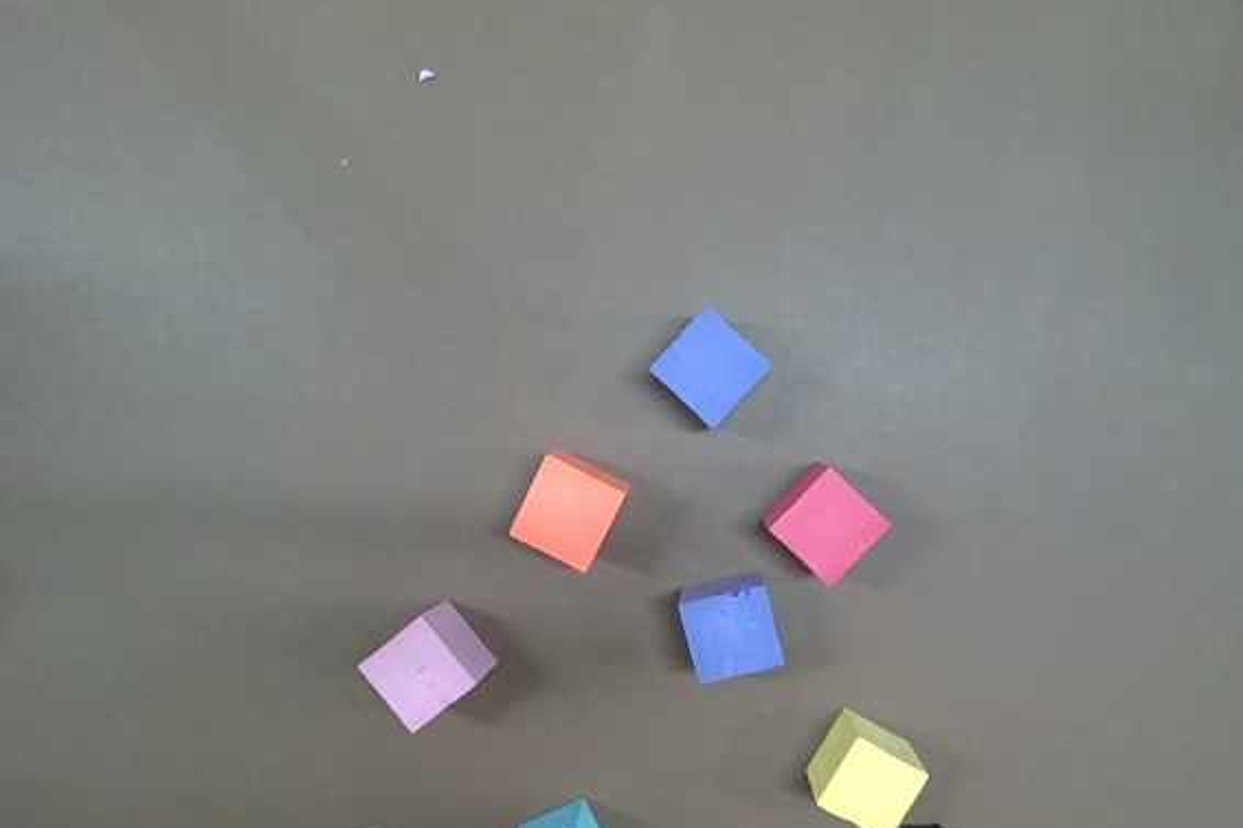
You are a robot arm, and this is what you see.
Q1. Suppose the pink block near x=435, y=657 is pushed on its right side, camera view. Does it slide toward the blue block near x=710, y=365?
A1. no

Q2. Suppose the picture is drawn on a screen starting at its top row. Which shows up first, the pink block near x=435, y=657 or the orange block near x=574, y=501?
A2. the orange block

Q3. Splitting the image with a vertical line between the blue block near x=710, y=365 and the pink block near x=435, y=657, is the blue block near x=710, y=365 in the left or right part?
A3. right

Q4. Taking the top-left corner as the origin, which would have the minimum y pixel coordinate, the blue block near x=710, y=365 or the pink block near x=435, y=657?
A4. the blue block

